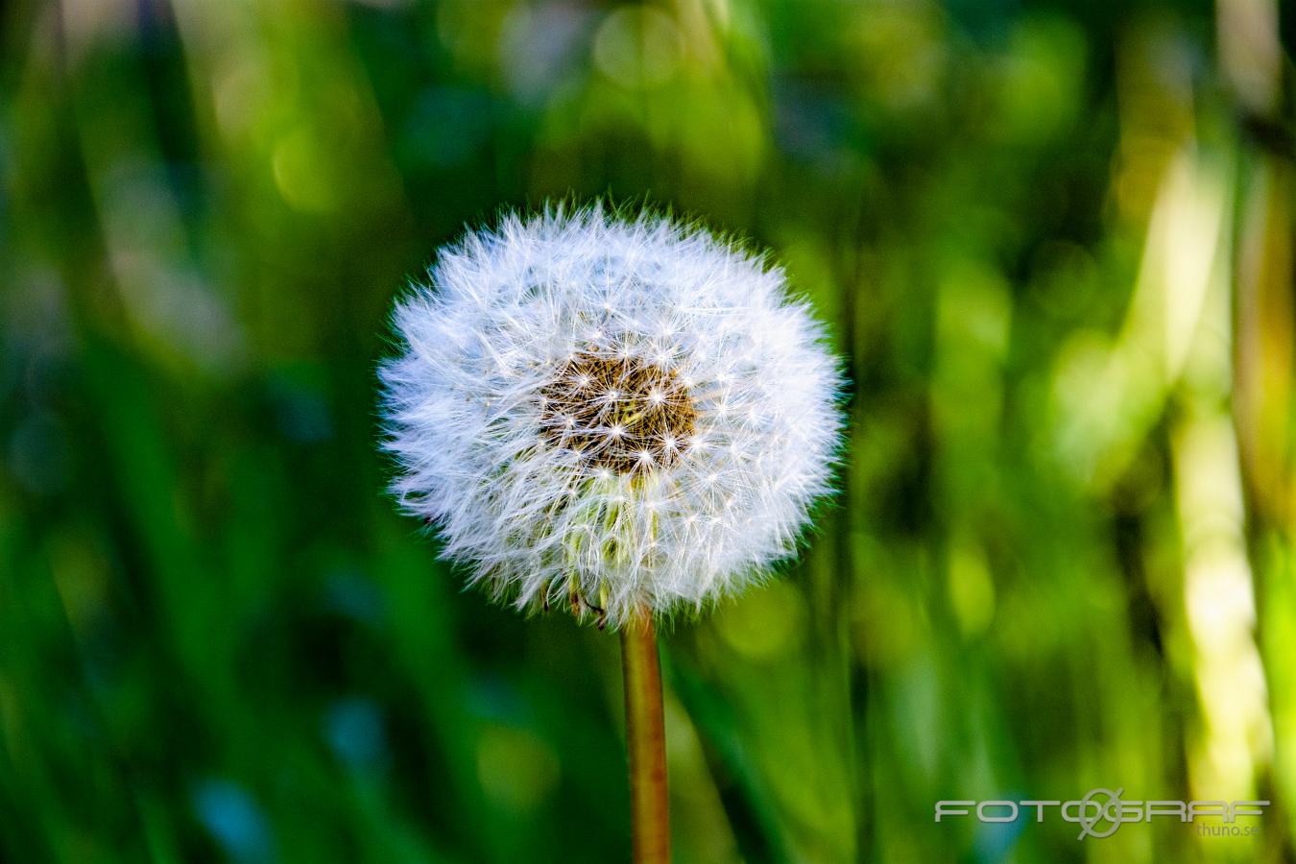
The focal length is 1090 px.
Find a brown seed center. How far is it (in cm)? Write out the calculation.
Position in the image: (618, 412)
Endpoints: (540, 393), (692, 430)
Span in pixels = √((692 − 540)² + (430 − 393)²) = 156 px
Real span ≈ 1.5 cm
Distance = focal length × real span / span in pixels = 1090 × 1.5 / 156 = 10.5 cm
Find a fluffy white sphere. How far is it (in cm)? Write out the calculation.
Position in the image: (611, 414)
Endpoints: (385, 363), (832, 460)
Span in pixels = √((832 − 385)² + (460 − 363)²) = 457 px
Real span ≈ 4.5 cm
Distance = focal length × real span / span in pixels = 1090 × 4.5 / 457 = 10.7 cm
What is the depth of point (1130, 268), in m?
0.146
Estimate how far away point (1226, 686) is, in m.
0.140
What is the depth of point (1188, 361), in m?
0.144
